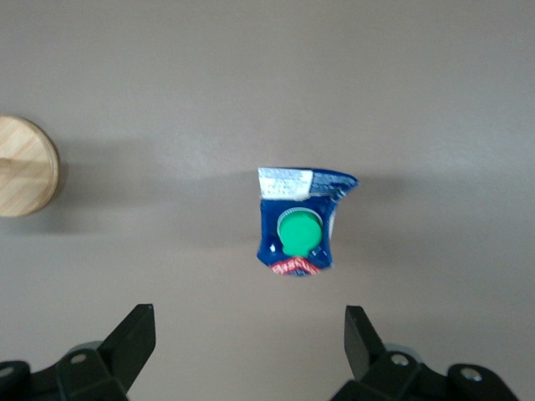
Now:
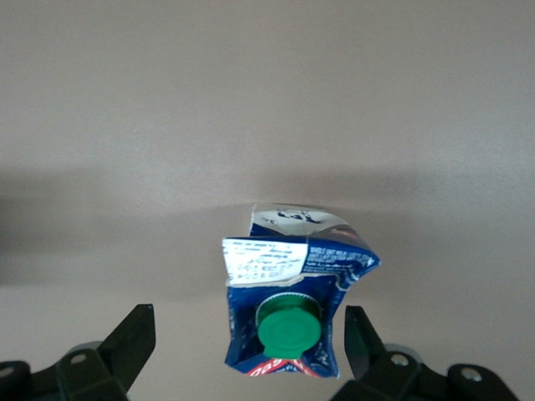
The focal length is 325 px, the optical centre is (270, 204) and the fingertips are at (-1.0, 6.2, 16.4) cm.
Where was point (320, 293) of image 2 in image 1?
[321, 209]
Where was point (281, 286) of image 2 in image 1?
[296, 201]
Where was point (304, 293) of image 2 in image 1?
[310, 209]
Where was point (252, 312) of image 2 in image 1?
[276, 219]
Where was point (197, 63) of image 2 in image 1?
[228, 54]
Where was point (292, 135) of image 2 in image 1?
[304, 114]
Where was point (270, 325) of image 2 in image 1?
[287, 228]
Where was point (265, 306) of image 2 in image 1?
[284, 215]
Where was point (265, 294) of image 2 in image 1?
[284, 207]
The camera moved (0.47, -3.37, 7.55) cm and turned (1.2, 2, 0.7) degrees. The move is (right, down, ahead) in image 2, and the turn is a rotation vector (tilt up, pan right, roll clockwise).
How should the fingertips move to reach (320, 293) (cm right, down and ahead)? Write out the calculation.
Same point in image 1: (321, 209)
Lens distortion: small
Without the rotation = (321, 209) rotated by (-1.2, -2, -0.7) degrees = (310, 215)
Disparity in y = 215 - 293 = -78 px
Pixels from centre = 215 - 204 = 11 px
Depth = (focal length × move down - pixels from centre × move ahead) / disparity = (325 × (-3.37) - 11 × 7.55) / (-78) = (-1095.25 - 83.05) / (-78) = -1178.3 / (-78) = 15.1 cm
Right of the camera = (x - centre x) × depth / focal length = (320 - 270) × 15.1 / 325 = 2.3 cm
Down from the camera = (y - centre y) × depth / focal length = (293 - 204) × 15.1 / 325 = 4.1 cm
Offset = (right, down, depth) - fingertips = (2.3, 4.1, 15.1) - (-1.0, 6.2, 16.4) = (3.3, -2.1, -1.3) cm
If I closed now, would that point be between the fingertips? no
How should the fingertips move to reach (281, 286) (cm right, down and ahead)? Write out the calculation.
Same point in image 1: (296, 201)
Lens distortion: small
Without the rotation = (296, 201) rotated by (-1.2, -2, -0.7) degrees = (285, 208)
Disparity in y = 208 - 286 = -78 px
Pixels from centre = 208 - 204 = 4 px
Depth = (focal length × move down - pixels from centre × move ahead) / disparity = (325 × (-3.37) - 4 × 7.55) / (-78) = (-1095.25 - 30.2) / (-78) = -1125.45 / (-78) = 14.4 cm
Right of the camera = (x - centre x) × depth / focal length = (281 - 270) × 14.4 / 325 = 0.5 cm
Down from the camera = (y - centre y) × depth / focal length = (286 - 204) × 14.4 / 325 = 3.6 cm
Offset = (right, down, depth) - fingertips = (0.5, 3.6, 14.4) - (-1.0, 6.2, 16.4) = (1.5, -2.6, -2.0) cm
If I closed now, would that point be between the fingertips? no
